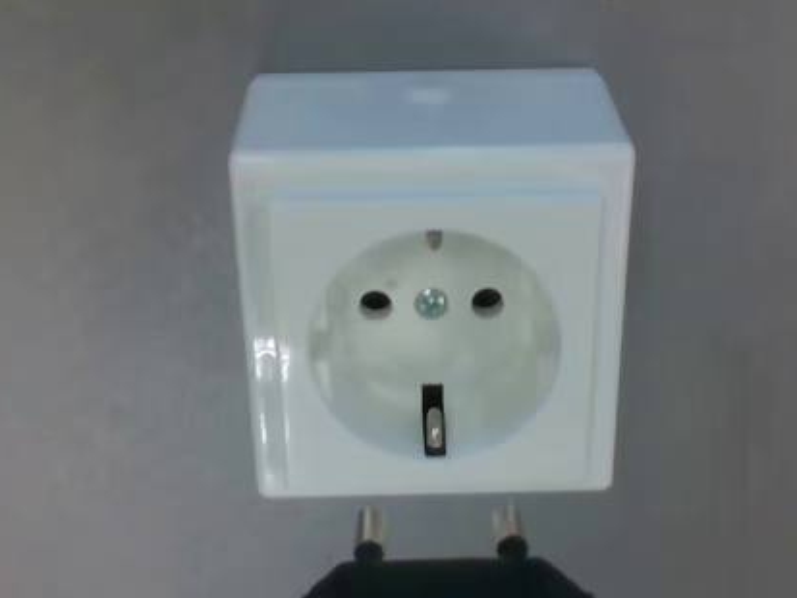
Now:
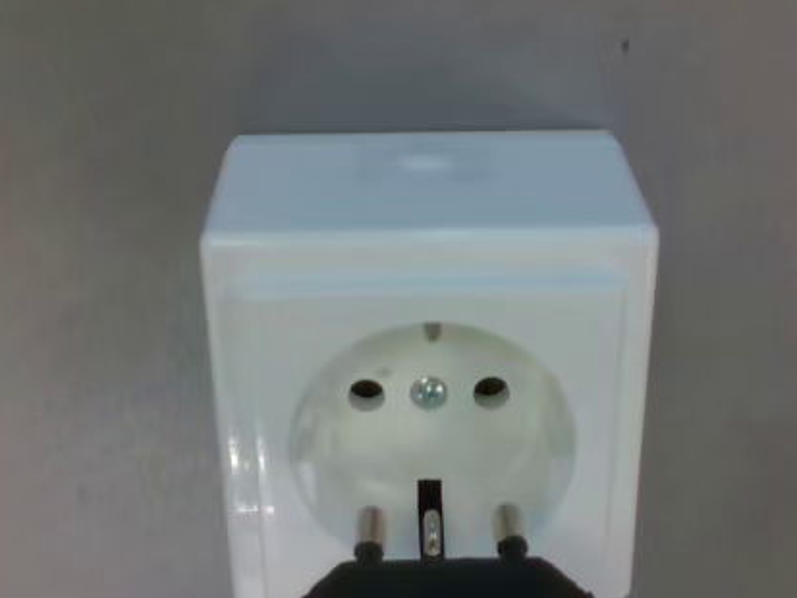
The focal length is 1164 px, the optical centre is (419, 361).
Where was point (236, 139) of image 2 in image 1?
[258, 77]
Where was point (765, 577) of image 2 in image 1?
[741, 487]
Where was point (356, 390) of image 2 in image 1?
[366, 301]
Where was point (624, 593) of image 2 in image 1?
[605, 485]
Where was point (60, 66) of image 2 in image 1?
[98, 8]
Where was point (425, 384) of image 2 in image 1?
[428, 296]
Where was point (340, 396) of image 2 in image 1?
[352, 306]
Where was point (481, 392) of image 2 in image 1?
[478, 303]
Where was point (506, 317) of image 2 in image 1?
[499, 226]
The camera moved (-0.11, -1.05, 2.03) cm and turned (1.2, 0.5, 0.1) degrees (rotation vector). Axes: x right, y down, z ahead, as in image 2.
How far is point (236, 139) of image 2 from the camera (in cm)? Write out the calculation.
Match in image 1: (258, 77)
Lens distortion: small
Corrected for the turn = (258, 77) rotated by (-1.2, -0.5, -0.1) degrees = (248, 103)
Shift in y = 103 − 139 = -36 px
Pixels from centre = 103 − 361 = -258 px
Depth = (focal length × move down − pixels from centre × move ahead) ÷ shift = (1164 × (-1.05) − (-258) × 2.03) ÷ (-36) = (-1222.2 − (-523.74)) ÷ (-36) = -698.46 ÷ (-36) = 19.4 cm
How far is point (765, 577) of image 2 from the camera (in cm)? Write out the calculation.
Match in image 1: (741, 487)
Lens distortion: small
Corrected for the turn = (741, 487) rotated by (-1.2, -0.5, -0.1) degrees = (731, 511)
Shift in y = 511 − 577 = -66 px
Pixels from centre = 511 − 361 = 150 px
Depth = (focal length × move down − pixels from centre × move ahead) ÷ shift = (1164 × (-1.05) − 150 × 2.03) ÷ (-66) = (-1222.2 − 304.5) ÷ (-66) = -1526.7 ÷ (-66) = 23.1 cm
